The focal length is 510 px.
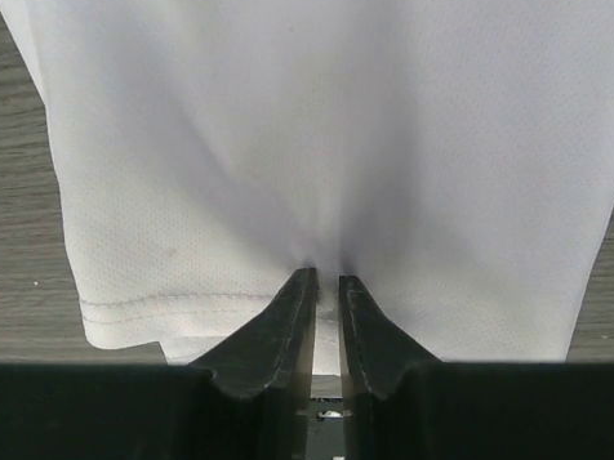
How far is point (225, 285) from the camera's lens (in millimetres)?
154

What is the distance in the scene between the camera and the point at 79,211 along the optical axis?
0.15 m

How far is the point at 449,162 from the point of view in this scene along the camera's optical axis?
0.13 metres

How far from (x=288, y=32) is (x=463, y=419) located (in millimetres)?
104

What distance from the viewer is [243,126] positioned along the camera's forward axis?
0.13m

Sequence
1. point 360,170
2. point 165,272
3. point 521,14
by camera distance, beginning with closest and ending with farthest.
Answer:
point 521,14, point 360,170, point 165,272

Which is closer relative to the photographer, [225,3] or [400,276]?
[225,3]

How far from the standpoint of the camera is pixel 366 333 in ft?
0.32

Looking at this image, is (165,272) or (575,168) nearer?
(575,168)

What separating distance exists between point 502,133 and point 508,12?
0.092 feet

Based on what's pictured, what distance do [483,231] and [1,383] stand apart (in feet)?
0.40

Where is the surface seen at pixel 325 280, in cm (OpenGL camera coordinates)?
(0.6, -1.5, -15.0)

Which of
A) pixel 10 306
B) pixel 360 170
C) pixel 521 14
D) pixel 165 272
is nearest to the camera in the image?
pixel 521 14

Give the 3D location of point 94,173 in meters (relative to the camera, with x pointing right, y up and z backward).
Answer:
(-0.058, 0.015, -0.140)

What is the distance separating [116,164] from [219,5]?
0.167ft

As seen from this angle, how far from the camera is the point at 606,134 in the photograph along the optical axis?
0.12 metres

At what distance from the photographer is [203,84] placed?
0.13m

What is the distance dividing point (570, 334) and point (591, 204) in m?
0.05

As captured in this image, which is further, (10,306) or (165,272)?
(10,306)

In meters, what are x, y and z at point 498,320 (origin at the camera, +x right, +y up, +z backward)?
(0.058, -0.027, -0.150)

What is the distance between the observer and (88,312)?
159 mm

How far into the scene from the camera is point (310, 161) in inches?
5.23

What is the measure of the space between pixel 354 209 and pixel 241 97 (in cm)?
4.1
